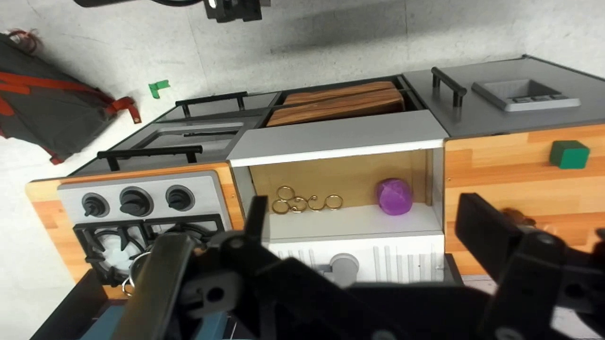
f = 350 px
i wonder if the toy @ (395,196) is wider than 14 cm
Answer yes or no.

No.

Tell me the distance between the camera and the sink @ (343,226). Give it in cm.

It's roughly 62.7 cm from the lens.

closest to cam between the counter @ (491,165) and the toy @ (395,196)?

That would be the counter.

